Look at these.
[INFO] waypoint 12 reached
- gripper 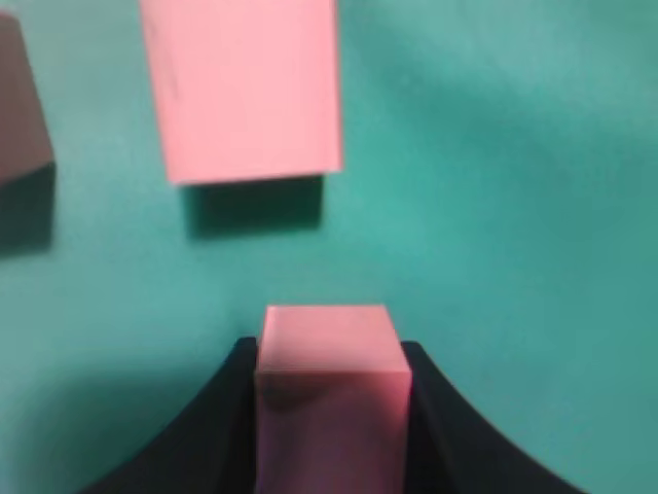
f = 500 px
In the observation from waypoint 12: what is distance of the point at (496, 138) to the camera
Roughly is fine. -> 12 cm.
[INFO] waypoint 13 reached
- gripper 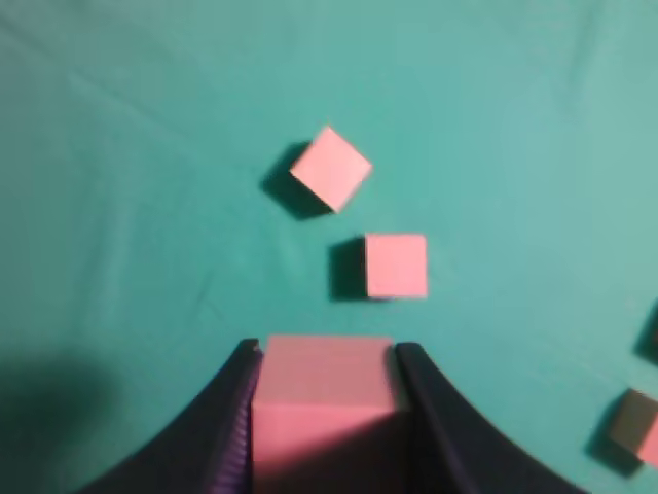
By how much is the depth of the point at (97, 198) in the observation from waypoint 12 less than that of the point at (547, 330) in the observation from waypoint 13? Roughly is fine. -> 17 cm.
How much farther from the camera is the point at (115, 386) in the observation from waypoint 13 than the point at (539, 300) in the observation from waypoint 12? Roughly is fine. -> 15 cm.
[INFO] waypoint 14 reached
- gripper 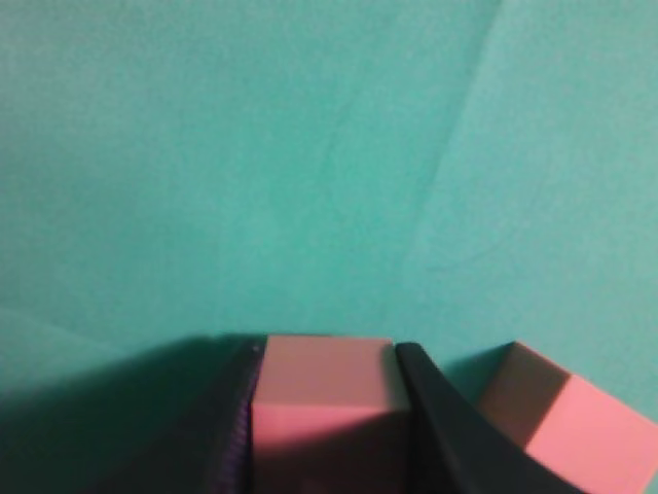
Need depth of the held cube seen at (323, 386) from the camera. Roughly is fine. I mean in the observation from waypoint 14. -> 10 cm.
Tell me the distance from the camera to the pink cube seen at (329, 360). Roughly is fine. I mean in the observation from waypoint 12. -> 10 cm.
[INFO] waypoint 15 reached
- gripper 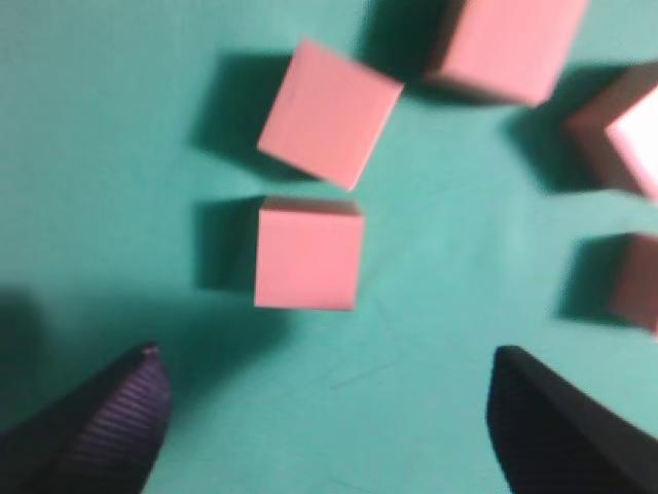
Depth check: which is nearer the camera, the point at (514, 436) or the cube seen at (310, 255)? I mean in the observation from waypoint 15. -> The point at (514, 436).
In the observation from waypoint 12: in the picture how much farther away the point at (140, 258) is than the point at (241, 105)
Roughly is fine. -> 4 cm.
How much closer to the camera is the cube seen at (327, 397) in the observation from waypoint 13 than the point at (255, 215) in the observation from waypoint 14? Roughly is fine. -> 4 cm.
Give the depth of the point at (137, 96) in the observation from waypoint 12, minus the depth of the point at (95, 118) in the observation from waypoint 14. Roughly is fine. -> -3 cm.
